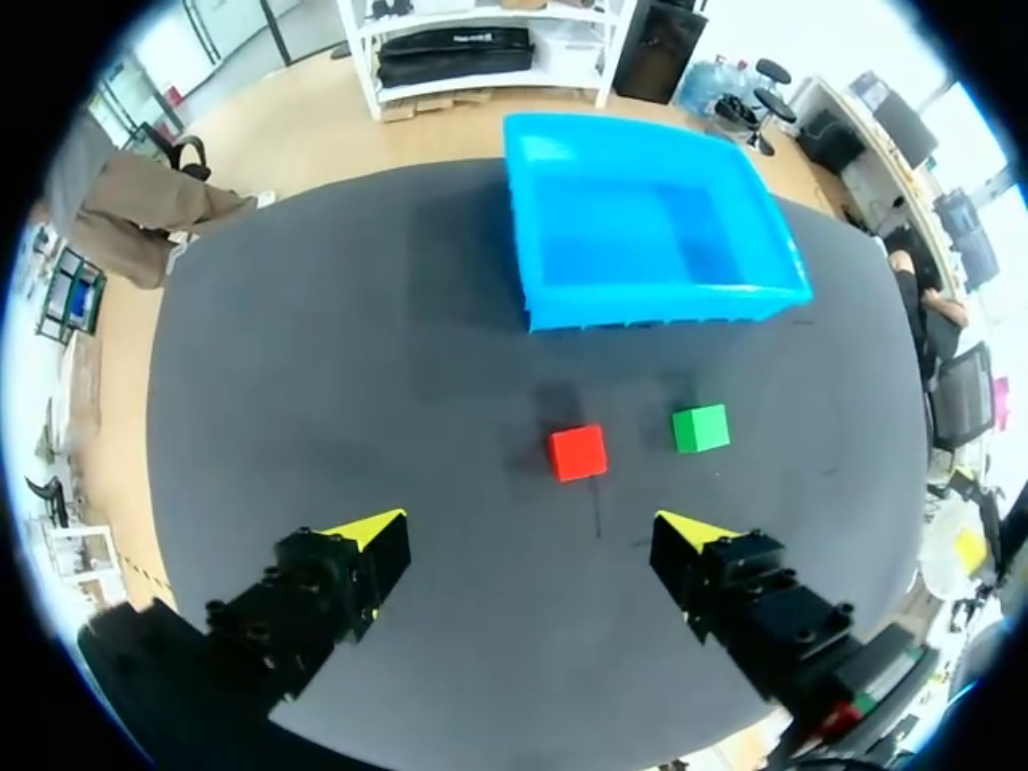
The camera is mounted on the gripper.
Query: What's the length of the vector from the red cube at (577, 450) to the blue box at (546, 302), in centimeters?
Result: Roughly 8.8 cm.
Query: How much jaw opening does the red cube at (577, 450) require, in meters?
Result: Roughly 0.033 m.
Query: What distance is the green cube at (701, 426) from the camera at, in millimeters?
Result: Roughly 207 mm.
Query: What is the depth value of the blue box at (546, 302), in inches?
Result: Roughly 6.9 in.
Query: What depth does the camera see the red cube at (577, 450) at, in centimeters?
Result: Roughly 20.0 cm.
